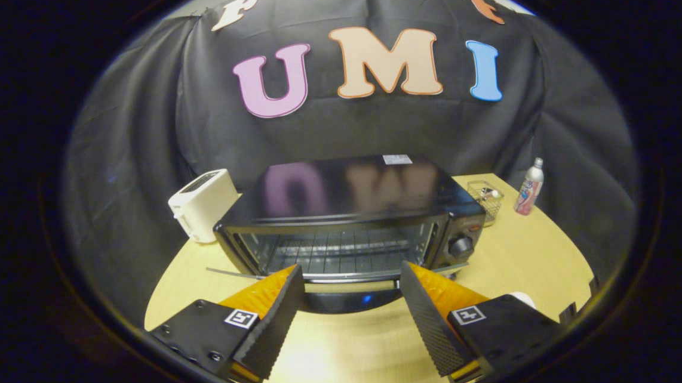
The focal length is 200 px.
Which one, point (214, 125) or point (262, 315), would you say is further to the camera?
point (214, 125)

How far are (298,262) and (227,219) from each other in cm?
14.9

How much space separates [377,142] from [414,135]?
13.4 cm

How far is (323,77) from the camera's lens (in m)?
0.535

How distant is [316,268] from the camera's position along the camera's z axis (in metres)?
0.294

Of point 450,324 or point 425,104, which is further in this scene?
point 425,104

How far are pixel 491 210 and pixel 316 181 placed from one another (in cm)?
43.2

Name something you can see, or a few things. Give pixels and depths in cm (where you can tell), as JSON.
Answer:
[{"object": "small wire basket", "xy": [487, 197]}, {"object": "bottle", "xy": [529, 188]}, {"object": "pale wooden table", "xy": [525, 258]}, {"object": "white toaster", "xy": [203, 204], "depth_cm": 41.8}, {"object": "wire rack", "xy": [340, 252]}]

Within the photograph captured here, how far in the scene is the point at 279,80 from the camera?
1.808ft

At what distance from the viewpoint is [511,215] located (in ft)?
1.313

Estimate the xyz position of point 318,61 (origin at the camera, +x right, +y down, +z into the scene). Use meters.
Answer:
(-0.086, -0.488, 0.504)

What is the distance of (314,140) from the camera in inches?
25.92

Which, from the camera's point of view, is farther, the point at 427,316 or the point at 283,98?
the point at 283,98

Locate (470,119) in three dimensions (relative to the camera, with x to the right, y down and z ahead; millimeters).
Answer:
(469, -309, 557)

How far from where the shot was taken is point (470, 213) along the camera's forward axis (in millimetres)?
176

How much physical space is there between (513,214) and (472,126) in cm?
39.6

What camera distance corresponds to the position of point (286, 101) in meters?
0.590

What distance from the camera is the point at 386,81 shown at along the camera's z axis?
52.4 cm
